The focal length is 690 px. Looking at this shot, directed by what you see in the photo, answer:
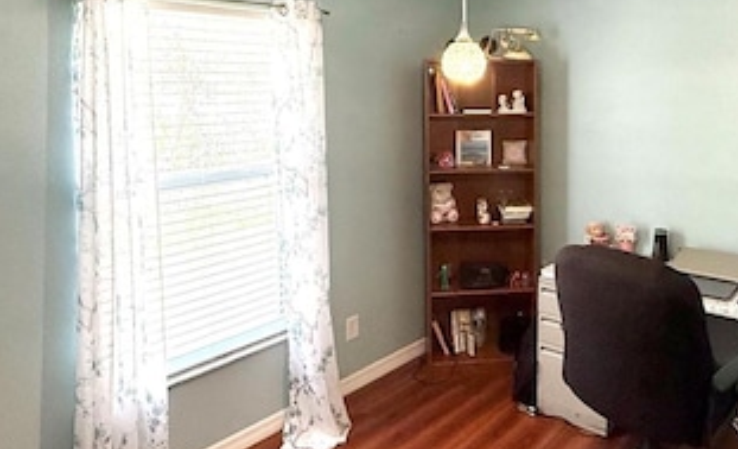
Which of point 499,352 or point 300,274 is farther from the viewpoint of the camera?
point 499,352

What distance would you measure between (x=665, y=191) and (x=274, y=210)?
1877mm

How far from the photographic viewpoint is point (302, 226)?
10.1 feet

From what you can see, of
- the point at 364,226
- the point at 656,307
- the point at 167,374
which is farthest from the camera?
the point at 364,226

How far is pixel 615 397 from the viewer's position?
2.19 m

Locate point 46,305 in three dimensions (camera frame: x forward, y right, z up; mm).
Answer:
(2478, -1025, -267)

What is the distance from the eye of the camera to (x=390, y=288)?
12.5ft

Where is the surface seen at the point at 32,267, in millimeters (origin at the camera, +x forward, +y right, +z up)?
(2434, -1047, -140)

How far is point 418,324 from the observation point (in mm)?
4023

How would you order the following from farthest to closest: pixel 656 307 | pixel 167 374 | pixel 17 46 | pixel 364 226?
pixel 364 226 > pixel 167 374 > pixel 17 46 > pixel 656 307

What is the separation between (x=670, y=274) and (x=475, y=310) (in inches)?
79.9

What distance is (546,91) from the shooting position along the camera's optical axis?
3.70 m

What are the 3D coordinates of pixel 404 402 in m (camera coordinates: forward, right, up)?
(3.48, 0.20, -0.90)

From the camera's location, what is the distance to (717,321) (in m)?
3.11

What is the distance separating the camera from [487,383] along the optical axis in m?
3.63

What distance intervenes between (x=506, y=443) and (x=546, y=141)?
1646mm

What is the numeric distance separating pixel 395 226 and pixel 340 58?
36.9 inches

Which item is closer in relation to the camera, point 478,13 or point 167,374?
point 167,374

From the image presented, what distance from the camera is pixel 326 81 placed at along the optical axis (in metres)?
3.33

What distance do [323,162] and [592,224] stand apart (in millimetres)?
1445

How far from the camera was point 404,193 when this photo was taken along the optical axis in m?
3.81

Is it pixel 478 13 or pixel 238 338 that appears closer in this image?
pixel 238 338

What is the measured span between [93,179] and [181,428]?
109 centimetres
